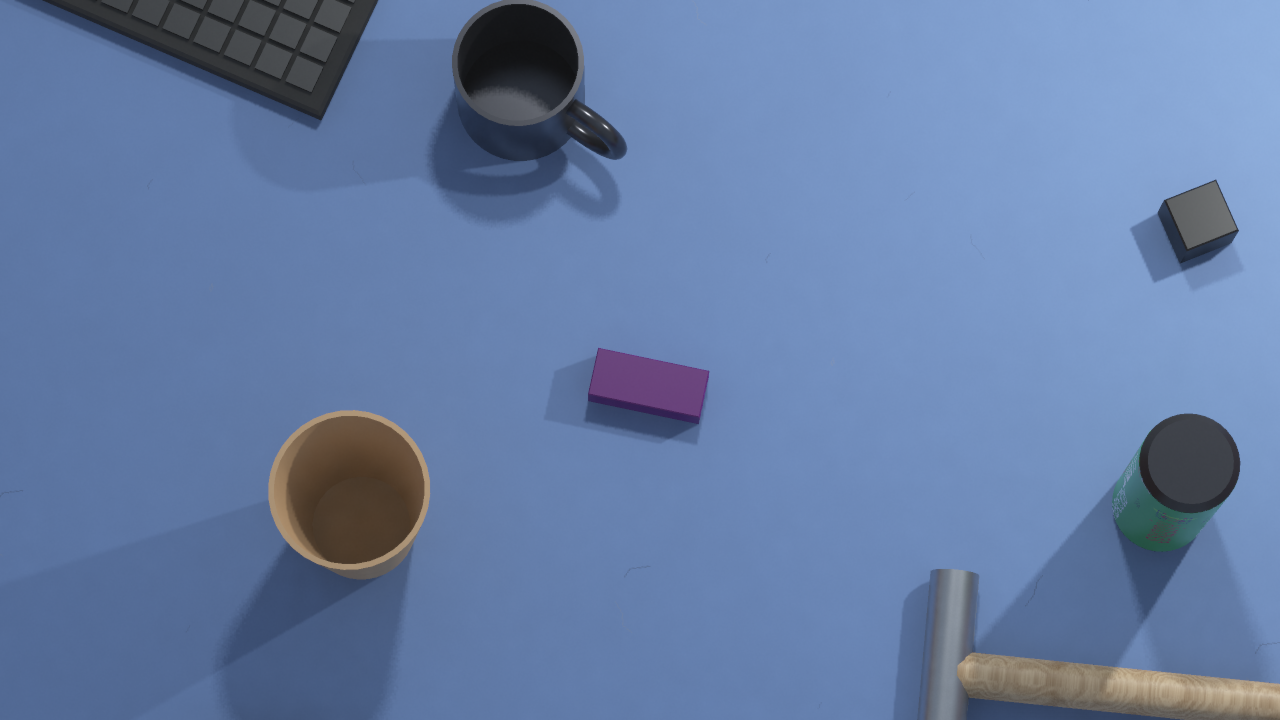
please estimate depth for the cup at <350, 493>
2.37m

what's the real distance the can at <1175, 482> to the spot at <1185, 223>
0.19m

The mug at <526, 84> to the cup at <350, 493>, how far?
0.25m

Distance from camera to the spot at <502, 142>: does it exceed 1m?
yes

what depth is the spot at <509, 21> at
2.38m

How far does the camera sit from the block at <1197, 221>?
2.37m

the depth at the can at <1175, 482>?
2.24m

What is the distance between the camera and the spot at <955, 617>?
2.33m

